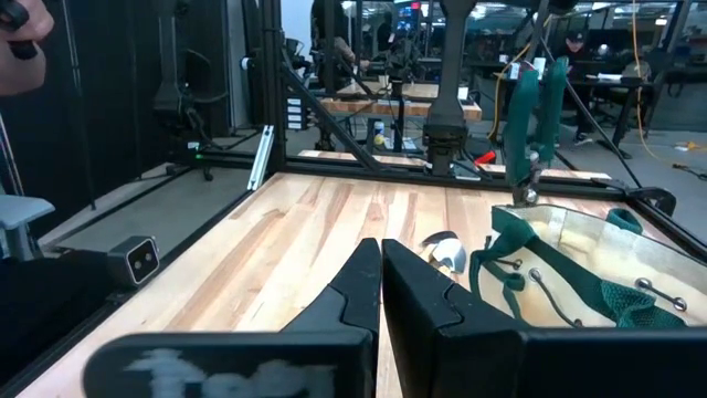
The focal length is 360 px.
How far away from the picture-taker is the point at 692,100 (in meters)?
4.072

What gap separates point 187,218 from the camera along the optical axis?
2386 millimetres

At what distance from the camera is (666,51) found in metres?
3.478

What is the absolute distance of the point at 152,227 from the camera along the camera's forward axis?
89.10 inches

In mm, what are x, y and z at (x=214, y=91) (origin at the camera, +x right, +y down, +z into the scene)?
(-1247, -954, 3268)

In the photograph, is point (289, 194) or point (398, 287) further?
point (289, 194)

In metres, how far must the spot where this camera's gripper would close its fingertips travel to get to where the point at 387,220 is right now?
0.504

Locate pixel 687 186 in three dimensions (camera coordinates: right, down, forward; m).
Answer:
(2.827, -0.078, 2.985)

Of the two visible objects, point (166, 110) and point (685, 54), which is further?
point (685, 54)

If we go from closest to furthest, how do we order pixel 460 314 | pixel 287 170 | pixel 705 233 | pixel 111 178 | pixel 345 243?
pixel 460 314 → pixel 345 243 → pixel 287 170 → pixel 705 233 → pixel 111 178

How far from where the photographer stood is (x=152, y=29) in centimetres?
289.5

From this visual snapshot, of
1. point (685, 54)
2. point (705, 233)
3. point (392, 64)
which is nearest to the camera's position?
point (392, 64)

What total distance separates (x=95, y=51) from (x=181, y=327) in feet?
9.131

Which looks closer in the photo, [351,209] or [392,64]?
[351,209]

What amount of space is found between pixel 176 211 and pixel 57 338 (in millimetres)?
2271

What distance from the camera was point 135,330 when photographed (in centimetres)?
36.7

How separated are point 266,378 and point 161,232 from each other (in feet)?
8.062

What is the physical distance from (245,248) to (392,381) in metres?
0.290

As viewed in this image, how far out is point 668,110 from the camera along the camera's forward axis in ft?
13.667

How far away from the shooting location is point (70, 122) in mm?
2279

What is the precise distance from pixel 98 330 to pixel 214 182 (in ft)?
9.186

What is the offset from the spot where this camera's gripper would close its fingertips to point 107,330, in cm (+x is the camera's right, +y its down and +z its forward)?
(-26.2, 12.0, 25.8)

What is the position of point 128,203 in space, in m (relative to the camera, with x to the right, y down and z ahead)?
(-1.610, 0.060, 2.578)

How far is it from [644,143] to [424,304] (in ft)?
16.836

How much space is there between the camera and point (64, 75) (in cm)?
220.7

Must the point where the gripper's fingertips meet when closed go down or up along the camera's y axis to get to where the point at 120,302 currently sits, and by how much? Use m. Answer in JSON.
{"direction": "down", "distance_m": 0.103}

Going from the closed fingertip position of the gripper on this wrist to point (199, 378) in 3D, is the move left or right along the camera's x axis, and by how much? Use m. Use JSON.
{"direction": "left", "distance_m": 0.025}
